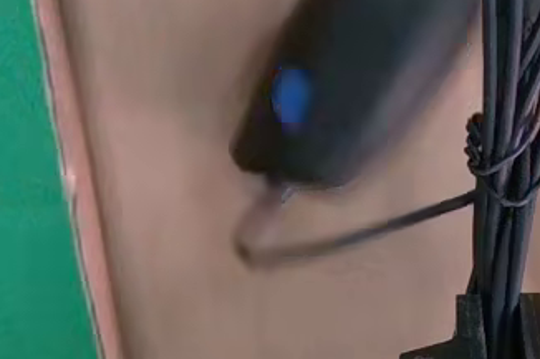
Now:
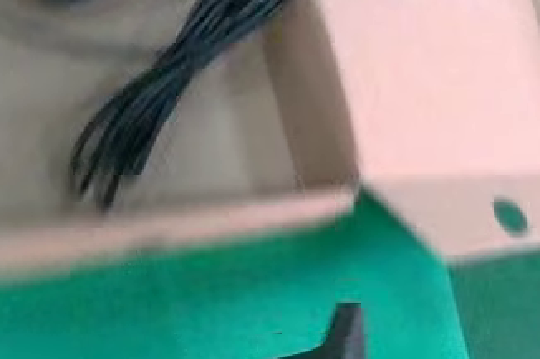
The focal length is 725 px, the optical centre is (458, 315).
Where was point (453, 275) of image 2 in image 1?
out of view
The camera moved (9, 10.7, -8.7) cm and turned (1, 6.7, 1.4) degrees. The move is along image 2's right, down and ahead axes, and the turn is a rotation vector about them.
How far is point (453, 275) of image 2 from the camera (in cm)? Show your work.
In image 1: out of view, so can't triangulate
Depth ≈ 34.6 cm
